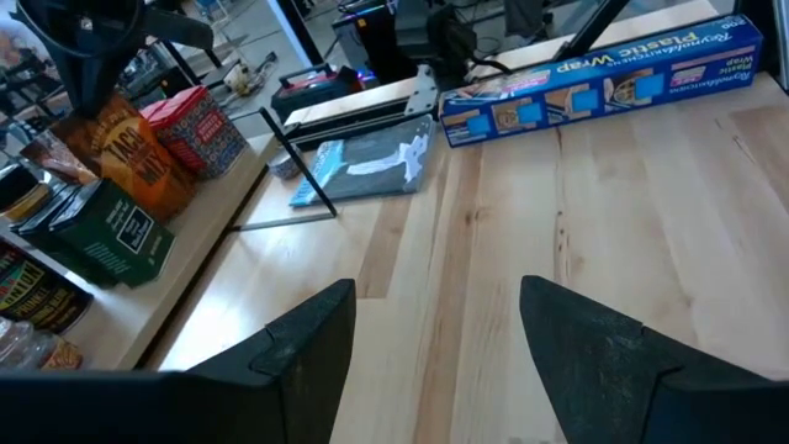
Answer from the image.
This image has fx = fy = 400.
Q1. Determine if the end effector, advanced 100 mm along its pointing direction, would still be short of the brown packet.
A1. Yes.

Q2. For alignment with the brown packet, would you move the gripper left or right?
A2. Left.

Q3. How much should the hand move up or down, in its own frame, to line up with the brown packet? A rough figure will do.
A3. Up: 2 mm.

